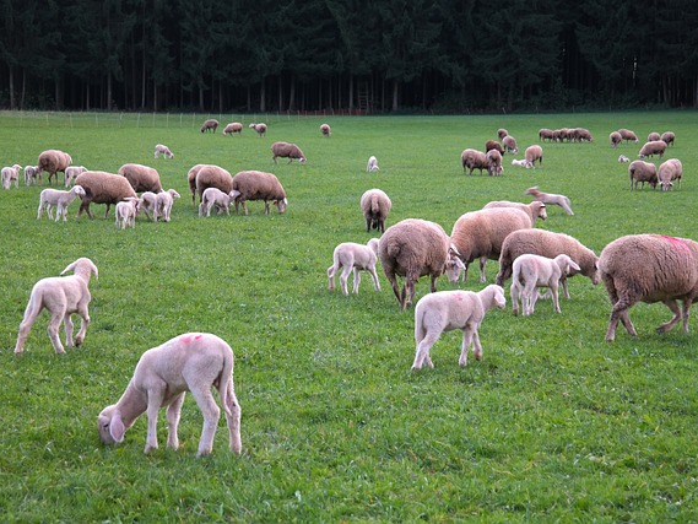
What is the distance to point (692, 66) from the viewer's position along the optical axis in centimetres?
7851

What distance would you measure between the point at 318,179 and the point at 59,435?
25.3m

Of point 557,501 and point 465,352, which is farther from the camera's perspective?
point 465,352

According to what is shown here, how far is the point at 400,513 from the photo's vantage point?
20.3 feet

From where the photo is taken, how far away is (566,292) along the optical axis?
1392cm

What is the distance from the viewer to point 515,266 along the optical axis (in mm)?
12260

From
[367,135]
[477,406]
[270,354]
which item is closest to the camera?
[477,406]

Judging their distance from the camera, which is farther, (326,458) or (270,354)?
(270,354)

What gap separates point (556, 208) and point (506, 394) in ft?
57.4

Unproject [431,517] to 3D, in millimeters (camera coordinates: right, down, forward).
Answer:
(614, 1908, 6114)

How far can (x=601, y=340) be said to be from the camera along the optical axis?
1107 cm

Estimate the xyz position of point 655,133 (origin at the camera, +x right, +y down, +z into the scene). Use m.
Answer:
(19.27, -8.10, 51.65)

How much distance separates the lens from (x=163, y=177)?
1233 inches

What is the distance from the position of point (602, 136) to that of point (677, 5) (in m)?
31.3

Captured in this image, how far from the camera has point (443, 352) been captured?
34.0ft

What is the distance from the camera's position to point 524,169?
1467 inches

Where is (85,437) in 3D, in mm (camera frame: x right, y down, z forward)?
(-2408, 1601, 7405)

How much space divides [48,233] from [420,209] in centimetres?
1013

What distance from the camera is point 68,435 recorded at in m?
7.46

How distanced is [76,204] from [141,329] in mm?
14789

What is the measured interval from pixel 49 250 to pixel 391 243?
8068 millimetres

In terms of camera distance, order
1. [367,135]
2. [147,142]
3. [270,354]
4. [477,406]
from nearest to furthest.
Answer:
[477,406] < [270,354] < [147,142] < [367,135]

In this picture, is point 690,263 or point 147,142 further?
point 147,142
